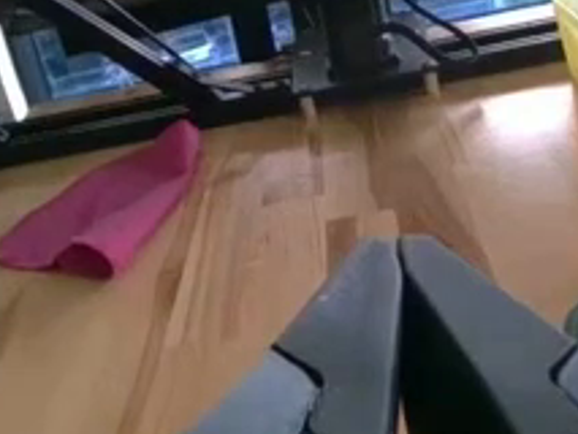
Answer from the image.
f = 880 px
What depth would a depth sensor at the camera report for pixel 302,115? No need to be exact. 29 in
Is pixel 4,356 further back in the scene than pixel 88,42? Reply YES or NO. NO
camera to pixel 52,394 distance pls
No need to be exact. 18 in
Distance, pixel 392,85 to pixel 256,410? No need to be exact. 27 in
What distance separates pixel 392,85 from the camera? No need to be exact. 29 in
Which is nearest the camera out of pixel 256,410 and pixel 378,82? pixel 256,410
